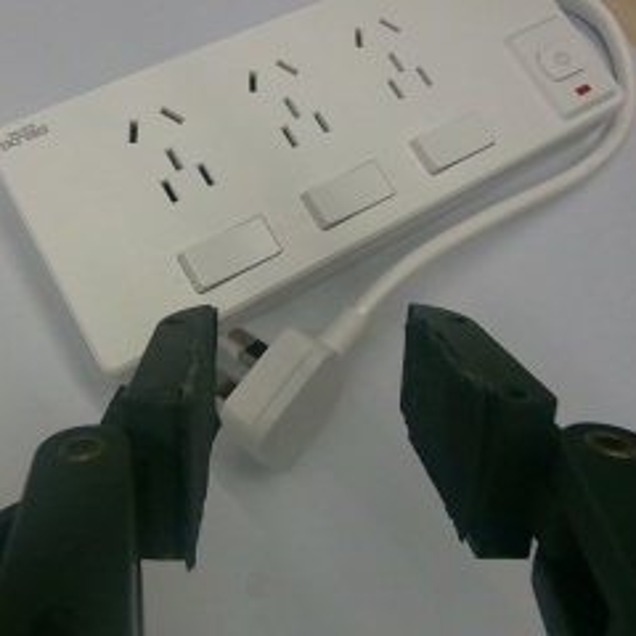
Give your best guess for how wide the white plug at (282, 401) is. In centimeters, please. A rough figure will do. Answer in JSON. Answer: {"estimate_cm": 4}
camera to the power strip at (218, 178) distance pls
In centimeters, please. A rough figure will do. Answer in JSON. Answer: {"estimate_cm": 18}
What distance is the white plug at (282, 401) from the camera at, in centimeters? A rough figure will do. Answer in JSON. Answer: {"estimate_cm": 15}
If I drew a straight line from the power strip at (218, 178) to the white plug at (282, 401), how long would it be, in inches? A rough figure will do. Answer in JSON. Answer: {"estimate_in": 3}
